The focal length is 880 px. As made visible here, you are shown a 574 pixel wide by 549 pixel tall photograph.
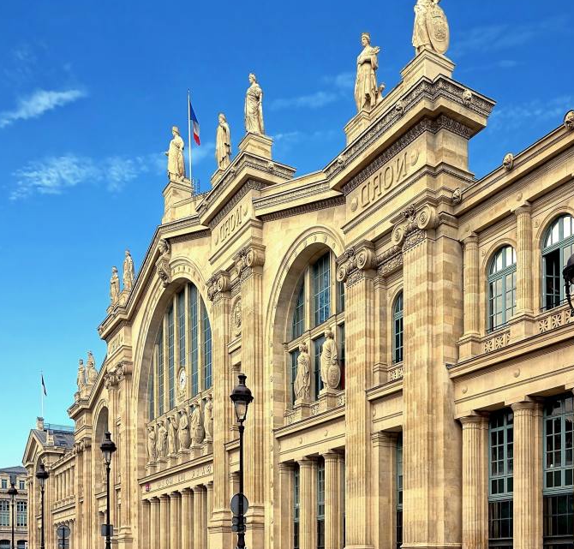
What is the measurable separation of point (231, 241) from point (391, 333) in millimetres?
13751

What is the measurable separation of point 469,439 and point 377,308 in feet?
20.5

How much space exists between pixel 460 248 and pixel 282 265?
39.3 ft

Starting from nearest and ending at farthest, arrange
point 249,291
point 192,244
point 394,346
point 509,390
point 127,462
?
point 509,390
point 394,346
point 249,291
point 192,244
point 127,462

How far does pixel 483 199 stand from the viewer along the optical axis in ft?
82.9

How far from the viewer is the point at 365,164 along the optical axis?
30222 mm

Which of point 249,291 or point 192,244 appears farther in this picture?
point 192,244

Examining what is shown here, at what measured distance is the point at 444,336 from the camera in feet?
84.6

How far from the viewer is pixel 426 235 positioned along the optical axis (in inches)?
1044

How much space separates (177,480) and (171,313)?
1032 centimetres

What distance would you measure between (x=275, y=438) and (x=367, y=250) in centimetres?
1082

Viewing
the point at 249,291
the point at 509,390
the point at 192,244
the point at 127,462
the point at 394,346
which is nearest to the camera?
the point at 509,390

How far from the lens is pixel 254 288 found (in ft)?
126

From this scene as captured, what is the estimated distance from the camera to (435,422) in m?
25.7

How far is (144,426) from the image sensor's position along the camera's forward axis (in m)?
58.1

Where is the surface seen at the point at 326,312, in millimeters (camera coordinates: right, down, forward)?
(1571, 1487, 34809)

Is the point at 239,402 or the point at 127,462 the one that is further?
the point at 127,462

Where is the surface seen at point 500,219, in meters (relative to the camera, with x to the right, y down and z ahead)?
(6.04, -1.55, 25.00)

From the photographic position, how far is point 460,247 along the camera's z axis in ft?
87.1

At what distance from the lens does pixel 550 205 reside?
23252 millimetres

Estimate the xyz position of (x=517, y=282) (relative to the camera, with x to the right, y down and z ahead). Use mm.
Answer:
(6195, 207, 23855)

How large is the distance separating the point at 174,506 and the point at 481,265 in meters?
31.3

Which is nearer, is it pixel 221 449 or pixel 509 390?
pixel 509 390
